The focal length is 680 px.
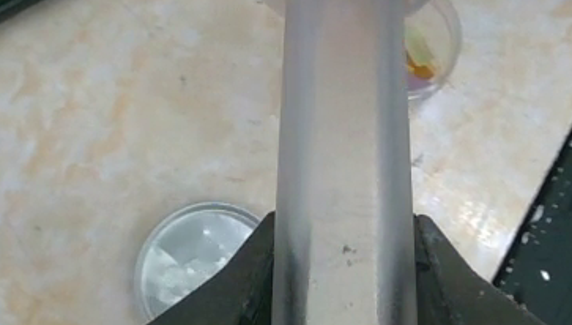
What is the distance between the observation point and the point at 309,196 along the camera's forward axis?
0.123m

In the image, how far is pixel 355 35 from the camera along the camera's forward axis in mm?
134

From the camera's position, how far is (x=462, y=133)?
0.444 metres

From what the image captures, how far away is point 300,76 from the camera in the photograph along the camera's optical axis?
0.132 meters

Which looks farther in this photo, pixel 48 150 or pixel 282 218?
pixel 48 150

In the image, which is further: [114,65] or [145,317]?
[114,65]

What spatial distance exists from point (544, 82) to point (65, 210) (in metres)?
0.322

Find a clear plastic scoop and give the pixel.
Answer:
(344, 79)

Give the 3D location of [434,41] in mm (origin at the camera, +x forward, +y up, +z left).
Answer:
(459, 83, -102)

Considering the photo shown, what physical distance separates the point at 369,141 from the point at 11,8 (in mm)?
342

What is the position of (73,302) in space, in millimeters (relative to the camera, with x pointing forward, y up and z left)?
(396, -78, 118)

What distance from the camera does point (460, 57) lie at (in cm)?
45.9

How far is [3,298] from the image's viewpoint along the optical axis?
394 millimetres

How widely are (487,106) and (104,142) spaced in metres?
0.248

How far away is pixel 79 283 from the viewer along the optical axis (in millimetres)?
399

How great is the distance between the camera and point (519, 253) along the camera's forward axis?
0.425 meters

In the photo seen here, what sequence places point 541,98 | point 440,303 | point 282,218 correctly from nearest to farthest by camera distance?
1. point 440,303
2. point 282,218
3. point 541,98

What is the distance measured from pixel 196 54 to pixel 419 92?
0.148 meters
